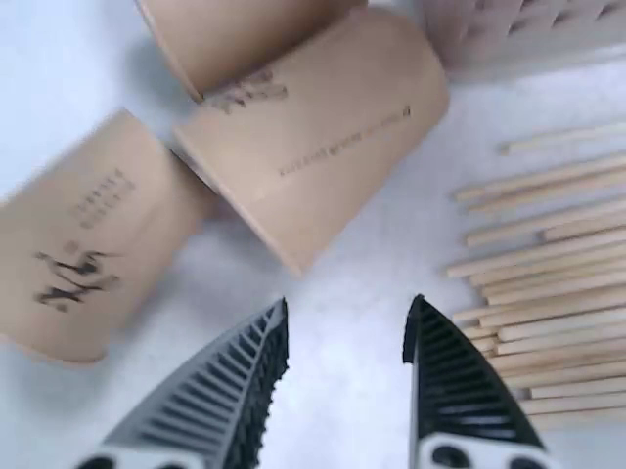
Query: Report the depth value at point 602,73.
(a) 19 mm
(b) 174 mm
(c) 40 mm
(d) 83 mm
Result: (b)
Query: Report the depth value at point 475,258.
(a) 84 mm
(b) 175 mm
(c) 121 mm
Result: (b)
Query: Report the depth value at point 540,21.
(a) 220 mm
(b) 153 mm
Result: (b)
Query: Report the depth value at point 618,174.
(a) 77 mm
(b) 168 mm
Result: (b)
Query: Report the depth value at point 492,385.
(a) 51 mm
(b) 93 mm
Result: (b)
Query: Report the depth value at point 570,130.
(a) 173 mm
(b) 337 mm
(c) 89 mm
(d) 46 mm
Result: (a)
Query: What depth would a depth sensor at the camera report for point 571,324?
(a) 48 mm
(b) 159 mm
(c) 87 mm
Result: (b)
